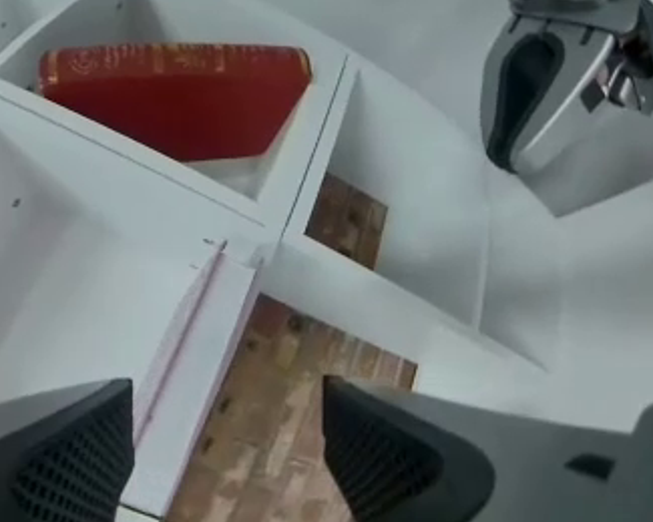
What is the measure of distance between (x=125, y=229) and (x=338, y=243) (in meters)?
0.434

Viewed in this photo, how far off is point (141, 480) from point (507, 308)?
21.10 inches

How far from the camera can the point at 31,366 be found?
27.7 centimetres

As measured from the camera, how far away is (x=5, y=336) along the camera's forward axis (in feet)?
0.860

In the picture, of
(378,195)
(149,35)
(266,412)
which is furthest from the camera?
(378,195)

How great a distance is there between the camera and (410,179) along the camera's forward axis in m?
0.550

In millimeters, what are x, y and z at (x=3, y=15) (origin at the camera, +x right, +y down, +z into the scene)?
(-550, -463, 238)

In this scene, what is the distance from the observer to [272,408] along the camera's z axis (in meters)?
0.518

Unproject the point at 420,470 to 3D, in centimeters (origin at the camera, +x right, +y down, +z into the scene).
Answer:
(2.3, 4.5, 6.2)

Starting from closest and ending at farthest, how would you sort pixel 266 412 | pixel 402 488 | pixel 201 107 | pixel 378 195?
1. pixel 402 488
2. pixel 201 107
3. pixel 266 412
4. pixel 378 195

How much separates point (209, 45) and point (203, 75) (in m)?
0.034

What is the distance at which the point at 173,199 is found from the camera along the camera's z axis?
22.3 centimetres

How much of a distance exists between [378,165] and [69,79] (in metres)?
0.476

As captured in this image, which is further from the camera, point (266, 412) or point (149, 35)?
point (266, 412)

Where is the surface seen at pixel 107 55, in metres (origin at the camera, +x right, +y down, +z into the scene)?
(-0.179, -0.183, 0.182)

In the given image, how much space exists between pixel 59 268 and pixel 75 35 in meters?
0.323

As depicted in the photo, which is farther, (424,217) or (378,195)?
(378,195)

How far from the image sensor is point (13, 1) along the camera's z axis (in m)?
0.236

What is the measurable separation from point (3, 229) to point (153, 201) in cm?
27.3

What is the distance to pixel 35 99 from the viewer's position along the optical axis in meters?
0.158

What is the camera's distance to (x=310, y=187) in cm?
28.0

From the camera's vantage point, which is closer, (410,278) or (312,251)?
(312,251)

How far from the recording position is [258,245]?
244 mm
